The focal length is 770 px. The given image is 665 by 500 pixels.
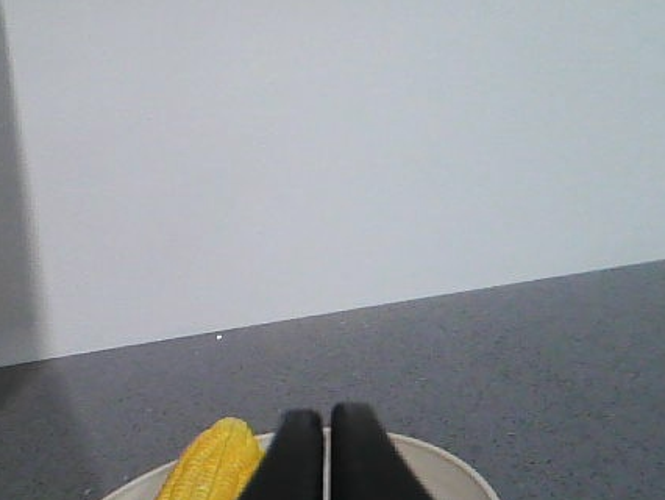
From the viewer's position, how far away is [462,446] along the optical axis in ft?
1.35

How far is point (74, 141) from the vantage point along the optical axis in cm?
64.6

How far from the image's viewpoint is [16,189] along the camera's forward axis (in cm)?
65.5

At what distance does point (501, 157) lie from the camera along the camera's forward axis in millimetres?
657

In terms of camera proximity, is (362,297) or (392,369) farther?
(362,297)

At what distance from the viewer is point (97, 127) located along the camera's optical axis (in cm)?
64.4

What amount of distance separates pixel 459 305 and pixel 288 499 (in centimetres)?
56.6

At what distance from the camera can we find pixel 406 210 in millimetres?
667

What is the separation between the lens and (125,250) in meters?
0.67

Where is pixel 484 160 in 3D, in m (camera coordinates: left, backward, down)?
(-0.129, -0.658, -0.076)

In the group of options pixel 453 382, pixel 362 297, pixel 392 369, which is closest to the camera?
pixel 453 382

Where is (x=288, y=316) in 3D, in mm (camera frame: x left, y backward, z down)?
(40, -686, 59)

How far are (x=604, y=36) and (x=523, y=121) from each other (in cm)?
9.1

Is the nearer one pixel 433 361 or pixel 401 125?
pixel 433 361

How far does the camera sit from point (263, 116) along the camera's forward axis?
645 mm

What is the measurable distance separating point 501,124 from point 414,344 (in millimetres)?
209

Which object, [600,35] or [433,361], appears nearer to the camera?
[433,361]

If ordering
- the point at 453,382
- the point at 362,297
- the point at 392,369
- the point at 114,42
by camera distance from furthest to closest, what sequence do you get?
the point at 362,297, the point at 114,42, the point at 392,369, the point at 453,382

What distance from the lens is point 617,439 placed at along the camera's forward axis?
0.40 metres

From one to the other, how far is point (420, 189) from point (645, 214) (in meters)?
0.20

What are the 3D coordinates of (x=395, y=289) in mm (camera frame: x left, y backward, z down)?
(-56, -683, 35)

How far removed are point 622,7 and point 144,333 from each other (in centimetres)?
48.6

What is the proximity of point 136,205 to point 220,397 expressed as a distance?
0.694 ft
